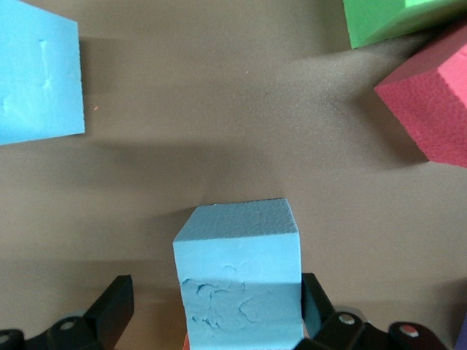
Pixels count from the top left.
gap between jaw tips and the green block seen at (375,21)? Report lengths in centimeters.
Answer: From the fingertips, the distance to the green block seen at (375,21) comes to 15.8 cm.
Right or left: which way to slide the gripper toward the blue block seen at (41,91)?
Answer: Aligning the TCP with the blue block seen at (41,91) requires a shift to the left.
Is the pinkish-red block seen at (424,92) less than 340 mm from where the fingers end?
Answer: Yes
